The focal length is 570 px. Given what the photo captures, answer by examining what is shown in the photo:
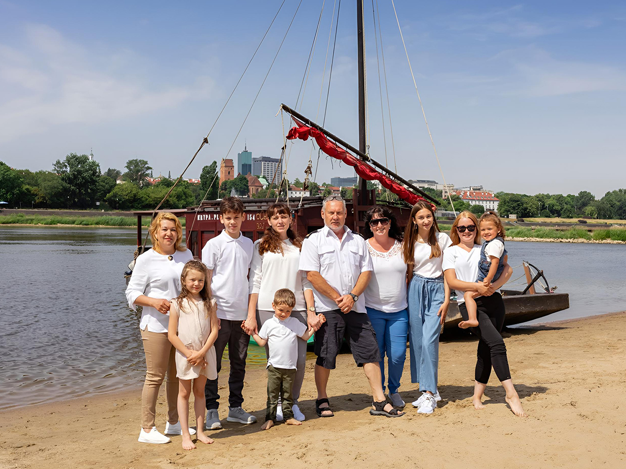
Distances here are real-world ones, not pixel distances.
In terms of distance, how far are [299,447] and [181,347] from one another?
1.27 m

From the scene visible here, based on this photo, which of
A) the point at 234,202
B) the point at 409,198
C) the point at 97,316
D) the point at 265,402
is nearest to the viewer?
the point at 234,202

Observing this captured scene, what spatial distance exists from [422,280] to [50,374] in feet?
24.1

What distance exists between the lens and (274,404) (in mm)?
5338

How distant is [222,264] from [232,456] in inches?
63.6

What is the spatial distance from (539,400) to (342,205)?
291cm

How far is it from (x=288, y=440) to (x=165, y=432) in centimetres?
118

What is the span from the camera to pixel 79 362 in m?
10.9

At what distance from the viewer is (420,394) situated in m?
6.49

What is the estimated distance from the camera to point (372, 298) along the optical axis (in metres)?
5.48

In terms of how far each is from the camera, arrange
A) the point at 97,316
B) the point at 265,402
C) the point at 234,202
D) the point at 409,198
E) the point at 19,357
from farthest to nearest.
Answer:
the point at 97,316, the point at 409,198, the point at 19,357, the point at 265,402, the point at 234,202

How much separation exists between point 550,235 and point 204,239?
7381 centimetres

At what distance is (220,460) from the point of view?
4.53 metres

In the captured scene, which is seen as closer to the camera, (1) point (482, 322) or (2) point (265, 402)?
(1) point (482, 322)

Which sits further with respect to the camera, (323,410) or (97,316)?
(97,316)

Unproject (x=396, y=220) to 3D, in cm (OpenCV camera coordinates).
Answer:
(81, -14, 554)

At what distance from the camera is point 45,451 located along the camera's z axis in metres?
5.35

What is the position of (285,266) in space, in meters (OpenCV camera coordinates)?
(-0.25, 0.29, 5.23)

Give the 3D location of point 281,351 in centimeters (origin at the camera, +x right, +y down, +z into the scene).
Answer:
(-29, 107, 521)

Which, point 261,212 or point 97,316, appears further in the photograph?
point 97,316

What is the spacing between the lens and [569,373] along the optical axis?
24.3 ft

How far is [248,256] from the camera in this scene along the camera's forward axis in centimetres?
529

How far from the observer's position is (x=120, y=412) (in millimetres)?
7044
